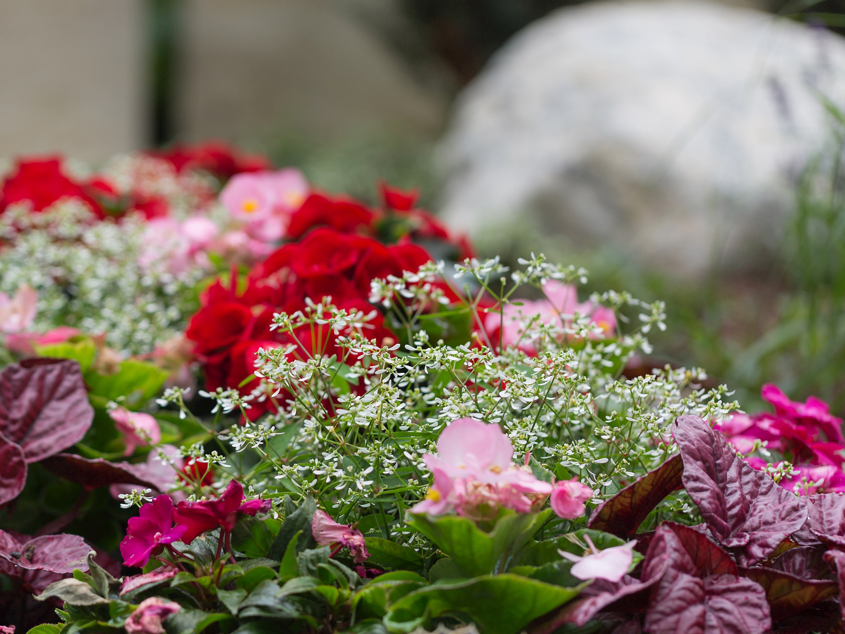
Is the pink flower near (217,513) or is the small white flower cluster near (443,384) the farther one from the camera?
The small white flower cluster
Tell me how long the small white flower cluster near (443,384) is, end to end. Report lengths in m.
About 0.291 m
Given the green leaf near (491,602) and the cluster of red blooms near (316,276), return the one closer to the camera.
The green leaf
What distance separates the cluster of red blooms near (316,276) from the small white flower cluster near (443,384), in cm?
About 12.9 cm
